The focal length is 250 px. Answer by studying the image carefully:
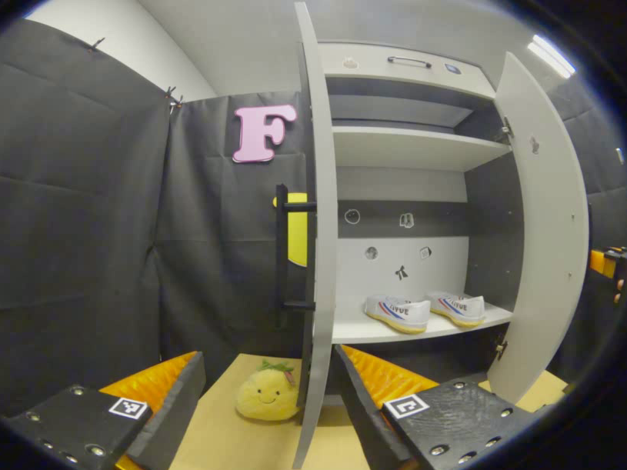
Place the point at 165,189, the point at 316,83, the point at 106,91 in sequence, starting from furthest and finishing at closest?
1. the point at 165,189
2. the point at 106,91
3. the point at 316,83

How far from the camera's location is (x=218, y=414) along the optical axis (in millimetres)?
527

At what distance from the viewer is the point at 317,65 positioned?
7.06 inches

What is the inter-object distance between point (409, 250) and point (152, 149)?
3.837ft

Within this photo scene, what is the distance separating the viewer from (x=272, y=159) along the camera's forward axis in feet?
3.55

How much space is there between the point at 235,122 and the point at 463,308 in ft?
4.11

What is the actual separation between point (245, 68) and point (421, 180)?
2.81 meters

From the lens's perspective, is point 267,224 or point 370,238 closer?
point 370,238

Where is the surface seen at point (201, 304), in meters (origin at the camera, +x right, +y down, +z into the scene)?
(-0.495, 0.362, 0.987)

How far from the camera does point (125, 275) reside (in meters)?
0.73

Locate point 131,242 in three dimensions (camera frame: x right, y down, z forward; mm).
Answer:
(-711, 38, 781)

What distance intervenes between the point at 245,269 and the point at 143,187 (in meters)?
0.62

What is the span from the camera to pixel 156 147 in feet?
3.07

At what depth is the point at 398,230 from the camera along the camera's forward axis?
2.386ft

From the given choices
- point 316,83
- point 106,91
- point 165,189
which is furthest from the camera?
point 165,189

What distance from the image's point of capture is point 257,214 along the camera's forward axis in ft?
3.48

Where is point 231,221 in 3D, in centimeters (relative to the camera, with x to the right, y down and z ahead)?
(-36.3, -7.0, 104.3)

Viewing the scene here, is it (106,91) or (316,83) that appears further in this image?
(106,91)

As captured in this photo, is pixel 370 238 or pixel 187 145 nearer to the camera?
pixel 370 238

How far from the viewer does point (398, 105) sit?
598 millimetres

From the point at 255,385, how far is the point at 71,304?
0.62 m

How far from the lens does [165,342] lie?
3.024 ft

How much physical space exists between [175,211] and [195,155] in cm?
33.5
